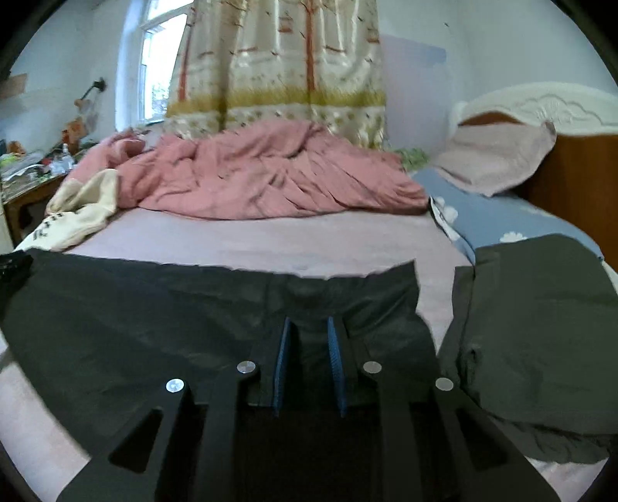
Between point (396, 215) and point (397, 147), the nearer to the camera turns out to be point (396, 215).
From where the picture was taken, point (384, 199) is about 487 millimeters away.
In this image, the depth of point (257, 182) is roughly 526 millimeters.
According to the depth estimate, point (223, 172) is 637 millimeters from the camera.
